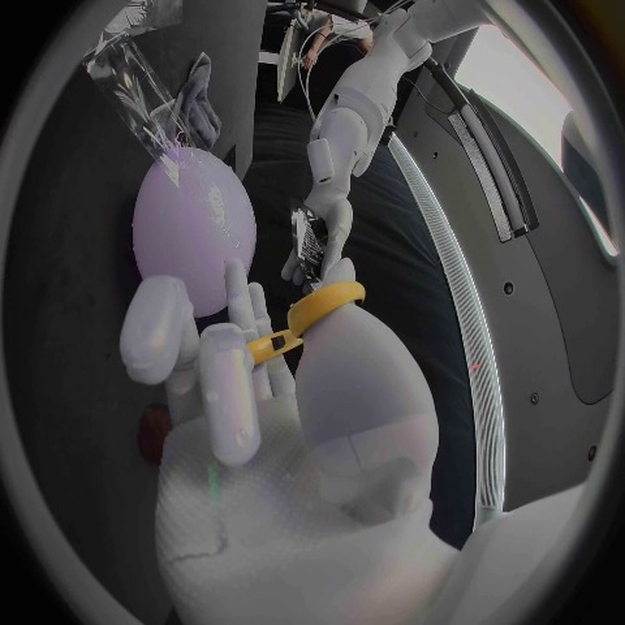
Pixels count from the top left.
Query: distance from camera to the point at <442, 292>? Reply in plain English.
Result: The camera is 1212 millimetres from the point at <442, 292>.
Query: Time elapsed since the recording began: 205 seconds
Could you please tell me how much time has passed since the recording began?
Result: 205 seconds have passed since the recording began.
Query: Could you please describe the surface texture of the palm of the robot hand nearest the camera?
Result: The palm has a fine, bumpy, grid-like texture.
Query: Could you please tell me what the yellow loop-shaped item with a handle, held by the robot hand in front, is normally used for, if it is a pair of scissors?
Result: If it is a pair of scissors, it would normally be used for cutting things such as paper or packaging.
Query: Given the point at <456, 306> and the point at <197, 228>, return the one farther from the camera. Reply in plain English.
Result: Farther: the point at <456, 306>
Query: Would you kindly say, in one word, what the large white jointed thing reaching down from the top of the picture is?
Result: Arm
